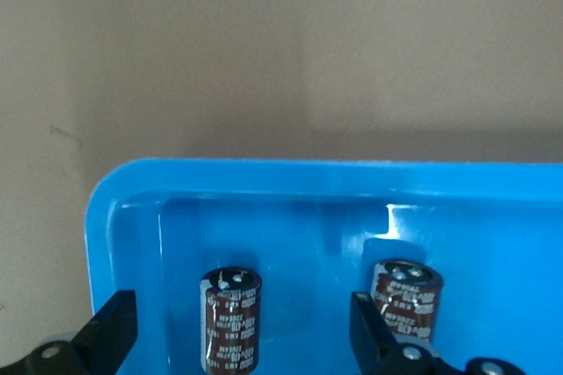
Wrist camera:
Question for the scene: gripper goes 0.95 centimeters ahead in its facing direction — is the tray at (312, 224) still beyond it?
Yep
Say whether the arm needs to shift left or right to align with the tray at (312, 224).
Right
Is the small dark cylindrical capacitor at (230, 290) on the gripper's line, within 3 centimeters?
Yep
